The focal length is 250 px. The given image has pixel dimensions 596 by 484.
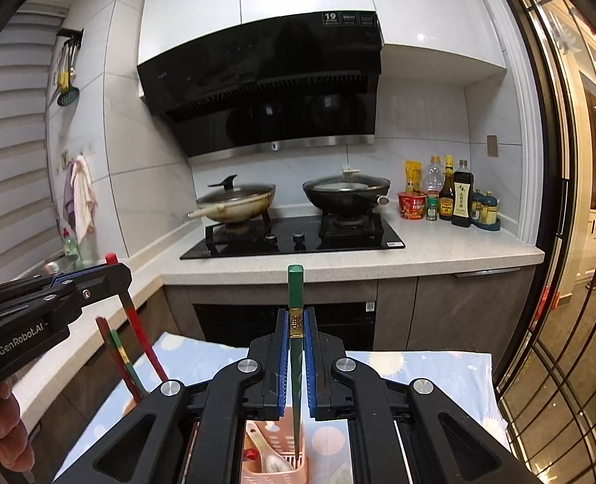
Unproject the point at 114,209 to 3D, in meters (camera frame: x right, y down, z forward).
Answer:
(-0.627, -0.121, 0.681)

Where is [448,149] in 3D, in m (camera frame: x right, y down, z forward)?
(0.743, -0.468, 1.018)

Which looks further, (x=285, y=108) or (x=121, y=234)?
(x=285, y=108)

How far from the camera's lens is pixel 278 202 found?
3.975 ft

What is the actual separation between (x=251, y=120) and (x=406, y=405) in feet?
3.618

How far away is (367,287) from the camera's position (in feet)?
2.200

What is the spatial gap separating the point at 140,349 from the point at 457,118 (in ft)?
5.337

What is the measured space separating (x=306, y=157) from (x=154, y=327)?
945 millimetres

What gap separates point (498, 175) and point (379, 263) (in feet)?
2.440

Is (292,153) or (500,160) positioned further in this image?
(292,153)

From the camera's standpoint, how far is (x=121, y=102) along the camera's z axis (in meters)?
0.641

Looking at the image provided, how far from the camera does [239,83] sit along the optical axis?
73.6 centimetres

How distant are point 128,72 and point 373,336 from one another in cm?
133.2

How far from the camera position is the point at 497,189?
810 millimetres

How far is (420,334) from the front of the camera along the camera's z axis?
710 millimetres

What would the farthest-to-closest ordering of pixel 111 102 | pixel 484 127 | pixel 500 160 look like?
1. pixel 484 127
2. pixel 500 160
3. pixel 111 102

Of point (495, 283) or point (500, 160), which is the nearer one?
point (495, 283)

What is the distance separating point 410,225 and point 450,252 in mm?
281

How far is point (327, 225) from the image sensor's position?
3.041 ft

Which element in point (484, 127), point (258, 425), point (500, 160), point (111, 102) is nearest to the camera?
point (258, 425)

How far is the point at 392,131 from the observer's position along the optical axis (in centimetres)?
103.6

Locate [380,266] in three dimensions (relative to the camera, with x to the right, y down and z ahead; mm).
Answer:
(218, 63, 636)

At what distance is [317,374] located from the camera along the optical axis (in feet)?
0.241
